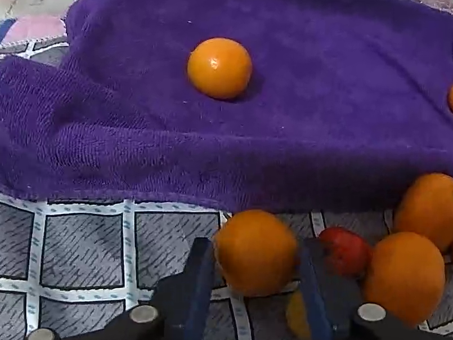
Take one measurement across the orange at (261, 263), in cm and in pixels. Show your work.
True size: about 3.3 cm
Edges: (242, 212), (272, 293)
Size in pixels = sqrt((272 - 242)^2 + (293 - 212)^2) = 86 px
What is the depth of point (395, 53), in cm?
27.5
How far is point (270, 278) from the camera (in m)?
0.120
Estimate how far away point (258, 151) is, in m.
0.133
